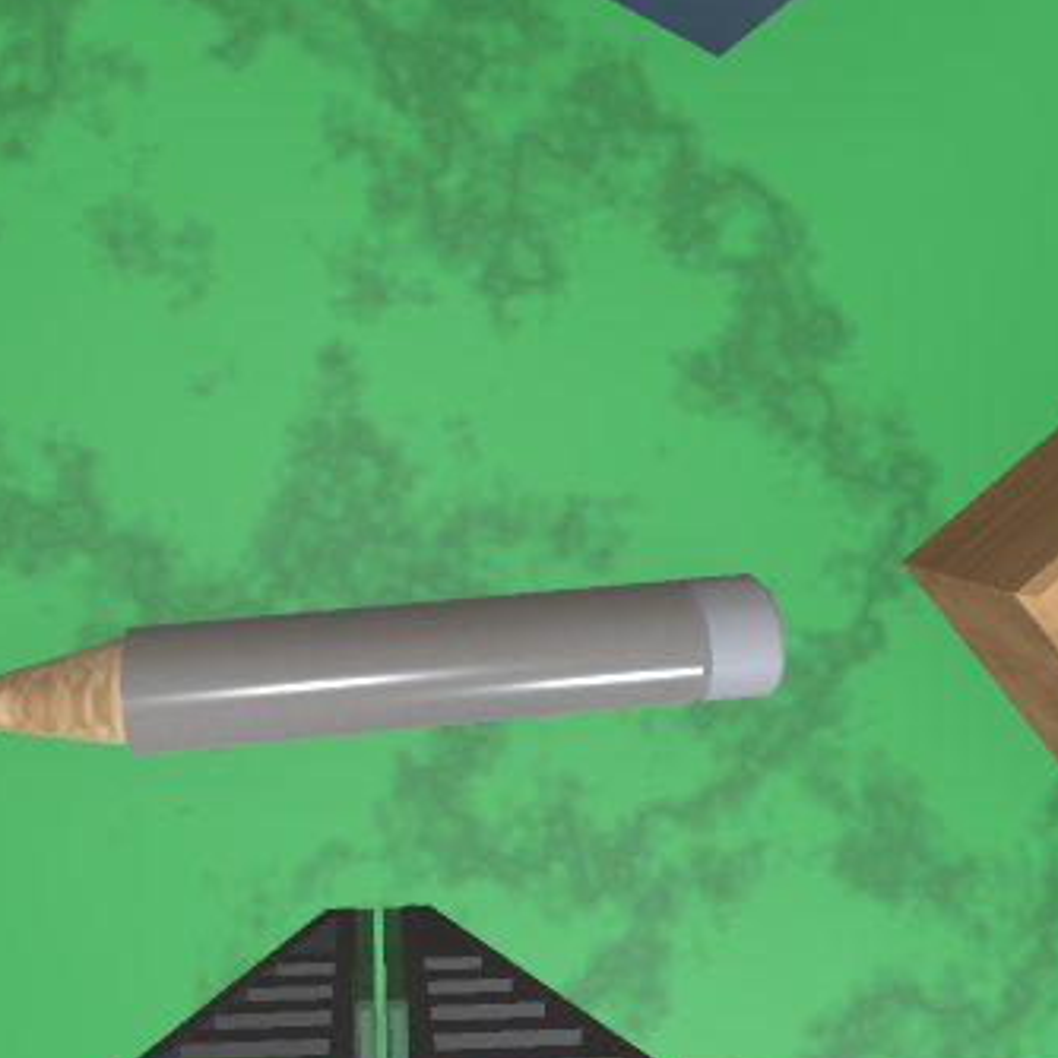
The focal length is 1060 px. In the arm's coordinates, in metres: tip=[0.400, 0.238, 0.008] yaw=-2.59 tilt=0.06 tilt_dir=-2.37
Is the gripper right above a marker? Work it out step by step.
Marker: at (391, 666)
Where the gripper would land: (366, 852)
Gap right in the image ~ 0.002 m
Gap up in the image ~ 0.027 m
Image right, in the arm's axes = (cos(yaw), sin(yaw)) = (cos(-2.59), sin(-2.59)) = (-0.852, -0.524)
Image up, in the arm's axes = (-sin(yaw), cos(yaw)) = (0.524, -0.852)
Move = gap right * image right + gap up * image up = 0.002 * (-0.852, -0.524) + 0.027 * (0.524, -0.852) = (0.012, -0.024) m
New position = tip + move = (0.400, 0.238) + (0.012, -0.024) = (0.412, 0.214) m
Distance to move = sqrt(0.012**2 + (-0.024)**2) = 0.027 m
Lined up (within 0.02 m)? 0.027 >= 0.02, so no
